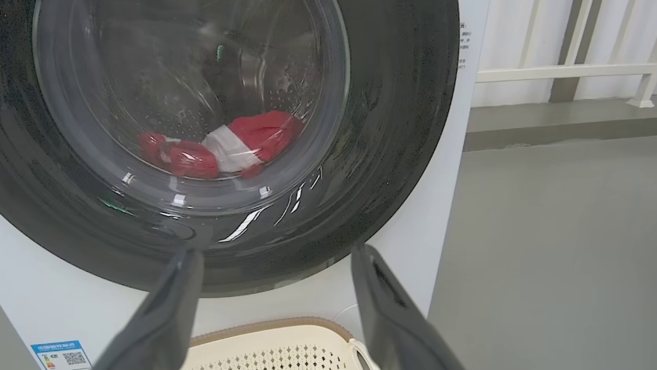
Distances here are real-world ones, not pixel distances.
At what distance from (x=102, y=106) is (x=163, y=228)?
0.164m

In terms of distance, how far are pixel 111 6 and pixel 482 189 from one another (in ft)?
3.310

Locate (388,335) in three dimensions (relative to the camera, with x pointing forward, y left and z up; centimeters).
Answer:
(7.7, -1.2, -3.0)

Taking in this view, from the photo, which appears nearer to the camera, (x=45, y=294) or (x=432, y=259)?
(x=45, y=294)

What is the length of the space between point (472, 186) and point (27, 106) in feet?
3.466

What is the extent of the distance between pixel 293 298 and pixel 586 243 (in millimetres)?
721

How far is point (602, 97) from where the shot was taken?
158.8 centimetres

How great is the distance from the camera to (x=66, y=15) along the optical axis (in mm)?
328

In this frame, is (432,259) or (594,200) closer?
(432,259)

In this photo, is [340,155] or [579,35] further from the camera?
[579,35]

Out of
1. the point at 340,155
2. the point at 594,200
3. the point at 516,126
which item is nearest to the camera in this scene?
the point at 340,155

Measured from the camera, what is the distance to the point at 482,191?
3.627 feet

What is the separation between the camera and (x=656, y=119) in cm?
143.0

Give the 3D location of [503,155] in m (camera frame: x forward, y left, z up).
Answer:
(1.306, -0.561, 0.095)

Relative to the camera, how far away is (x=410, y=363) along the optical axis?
0.071 m

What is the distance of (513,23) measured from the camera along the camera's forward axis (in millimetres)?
1370

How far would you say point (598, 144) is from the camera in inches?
54.49

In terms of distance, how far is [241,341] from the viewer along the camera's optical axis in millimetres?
507

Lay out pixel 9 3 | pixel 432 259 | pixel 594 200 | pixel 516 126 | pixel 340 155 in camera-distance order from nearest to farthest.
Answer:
1. pixel 9 3
2. pixel 340 155
3. pixel 432 259
4. pixel 594 200
5. pixel 516 126

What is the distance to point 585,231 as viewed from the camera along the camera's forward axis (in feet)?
3.082

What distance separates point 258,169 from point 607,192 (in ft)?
3.404

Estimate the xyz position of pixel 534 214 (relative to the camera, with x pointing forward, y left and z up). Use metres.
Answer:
(1.005, -0.509, -0.073)

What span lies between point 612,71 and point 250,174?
1547 mm
